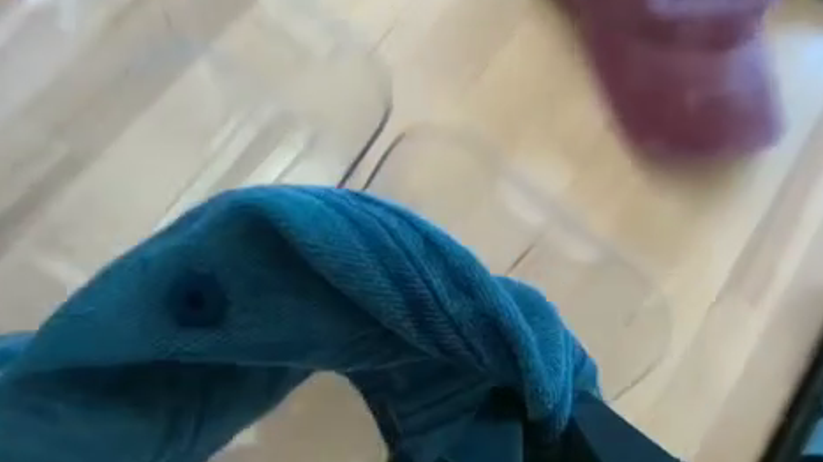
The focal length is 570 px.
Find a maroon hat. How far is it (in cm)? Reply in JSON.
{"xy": [679, 55], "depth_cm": 39.1}
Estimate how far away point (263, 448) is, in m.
0.334
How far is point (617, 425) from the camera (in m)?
0.086
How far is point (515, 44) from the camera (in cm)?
40.8
